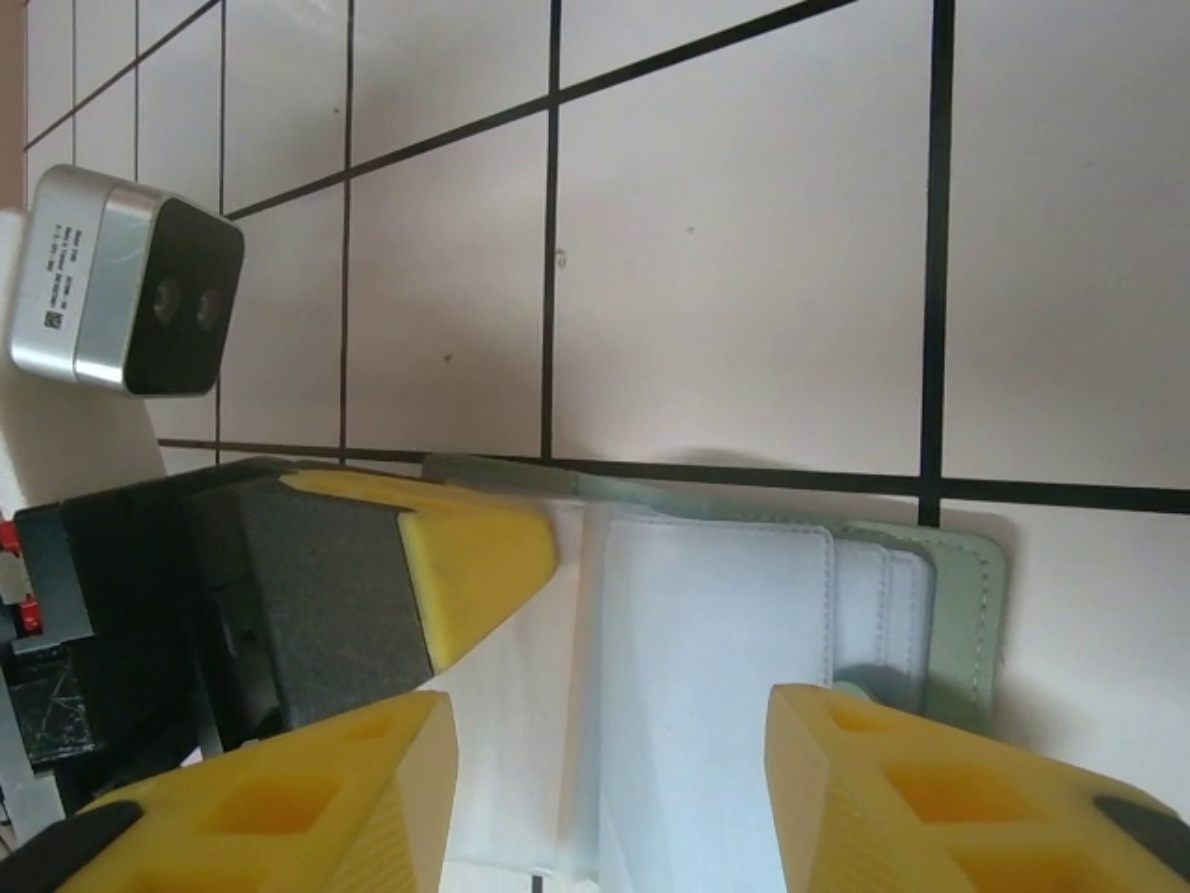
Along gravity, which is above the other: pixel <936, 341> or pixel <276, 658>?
pixel <276, 658>

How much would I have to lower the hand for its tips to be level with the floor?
0.076 meters

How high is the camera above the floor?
0.149 meters

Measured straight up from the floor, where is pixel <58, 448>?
0.100 meters

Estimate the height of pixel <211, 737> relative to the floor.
0.079 meters

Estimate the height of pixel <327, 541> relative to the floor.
0.067 meters

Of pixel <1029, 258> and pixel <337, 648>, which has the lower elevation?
pixel <1029, 258>

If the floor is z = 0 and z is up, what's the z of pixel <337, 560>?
0.066 meters

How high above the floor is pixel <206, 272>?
0.074 meters

